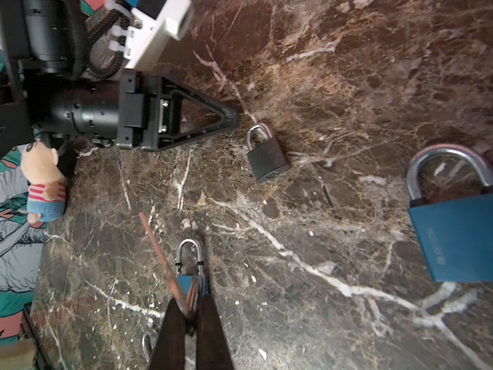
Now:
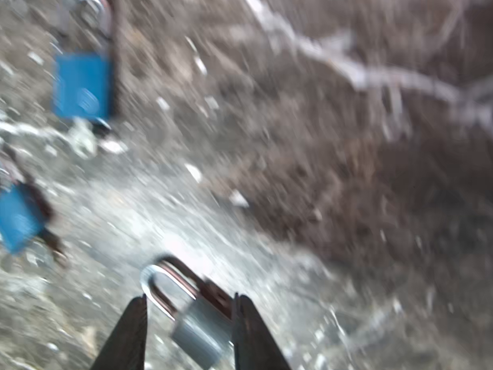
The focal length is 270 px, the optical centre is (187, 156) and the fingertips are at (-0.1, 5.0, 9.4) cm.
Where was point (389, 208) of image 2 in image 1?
out of view
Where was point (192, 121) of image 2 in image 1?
[254, 315]
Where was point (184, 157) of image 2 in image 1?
[255, 342]
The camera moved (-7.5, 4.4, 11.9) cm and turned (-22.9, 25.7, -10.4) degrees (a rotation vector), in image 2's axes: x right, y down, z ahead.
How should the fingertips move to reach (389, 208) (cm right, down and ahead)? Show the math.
Match in image 1: out of view, so can't triangulate
Depth: about 12.1 cm
Right of the camera = (x - centre x) * depth / focal length = (389 - 187) * 12.1 / 270 = 9.1 cm
Down from the camera = (y - centre y) * depth / focal length = (208 - 156) * 12.1 / 270 = 2.3 cm
Offset = (right, down, depth) - fingertips = (9.1, 2.3, 12.1) - (-0.1, 5.0, 9.4) = (9.2, -2.7, 2.7) cm
Would closing now pinch that exact spot? no
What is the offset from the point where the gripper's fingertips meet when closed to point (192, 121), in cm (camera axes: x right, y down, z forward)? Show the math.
Match in image 1: (254, 315)
Lens distortion: small
Corrected for the turn = (254, 315) rotated by (22.9, -25.7, 10.4) degrees = (112, 190)
Shift in x = 112 - 192 = -80 px
Pixels from centre = 112 - 187 = -75 px
Depth = (focal length * move right - pixels from centre * move ahead) / shift = (270 * (-7.5) - (-75) * 11.9) / (-80) = (-2025 - (-892.5)) / (-80) = -1132.5 / (-80) = 14.2 cm
Right of the camera = (x - centre x) * depth / focal length = (192 - 187) * 14.2 / 270 = 0.3 cm
Down from the camera = (y - centre y) * depth / focal length = (121 - 156) * 14.2 / 270 = -1.8 cm
Offset = (right, down, depth) - fingertips = (0.3, -1.8, 14.2) - (-0.1, 5.0, 9.4) = (0.4, -6.8, 4.8) cm
Would closing now pinch that exact spot? no
